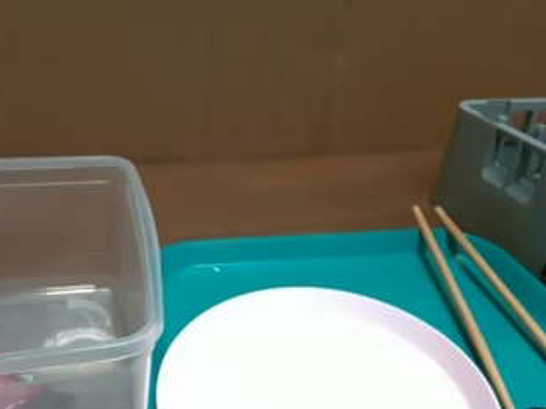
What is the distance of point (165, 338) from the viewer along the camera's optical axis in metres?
0.36

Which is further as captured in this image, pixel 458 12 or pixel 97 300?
pixel 458 12

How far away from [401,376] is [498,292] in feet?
0.48

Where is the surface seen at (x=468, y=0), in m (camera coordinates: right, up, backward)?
(0.219, 0.228, -0.653)

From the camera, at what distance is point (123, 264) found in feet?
1.13

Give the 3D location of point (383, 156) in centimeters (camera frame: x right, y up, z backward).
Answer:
(13.2, 5.6, -68.9)

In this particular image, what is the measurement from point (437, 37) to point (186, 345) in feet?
1.62

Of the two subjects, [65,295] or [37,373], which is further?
[65,295]

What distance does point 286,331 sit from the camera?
14.28 inches

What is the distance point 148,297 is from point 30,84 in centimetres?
39.5

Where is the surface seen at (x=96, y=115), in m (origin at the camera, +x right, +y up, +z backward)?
(-0.183, 0.092, -0.577)

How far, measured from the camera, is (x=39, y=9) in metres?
0.52

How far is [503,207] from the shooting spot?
505 millimetres

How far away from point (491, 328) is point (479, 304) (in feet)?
0.09

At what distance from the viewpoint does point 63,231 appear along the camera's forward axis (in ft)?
1.19

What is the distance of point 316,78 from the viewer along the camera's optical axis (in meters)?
0.64

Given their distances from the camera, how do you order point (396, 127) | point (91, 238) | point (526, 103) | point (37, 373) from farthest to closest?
point (396, 127)
point (526, 103)
point (91, 238)
point (37, 373)

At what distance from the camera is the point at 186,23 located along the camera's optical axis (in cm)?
56.4

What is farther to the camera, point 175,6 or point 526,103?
point 526,103

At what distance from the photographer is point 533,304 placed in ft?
1.41

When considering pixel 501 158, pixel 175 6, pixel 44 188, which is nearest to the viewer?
pixel 44 188

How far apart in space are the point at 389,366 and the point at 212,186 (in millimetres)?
290

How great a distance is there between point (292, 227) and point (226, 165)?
147 mm
